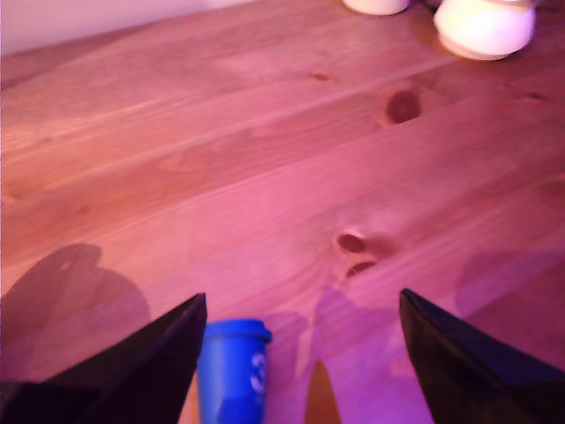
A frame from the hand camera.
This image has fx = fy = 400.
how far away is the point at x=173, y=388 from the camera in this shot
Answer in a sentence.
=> From the lens, the point at x=173, y=388 is about 11 cm away.
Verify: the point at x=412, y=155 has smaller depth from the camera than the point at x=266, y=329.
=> no
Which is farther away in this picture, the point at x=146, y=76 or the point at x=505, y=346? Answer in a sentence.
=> Comparing the point at x=146, y=76 with the point at x=505, y=346, the object at greater depth is the point at x=146, y=76.
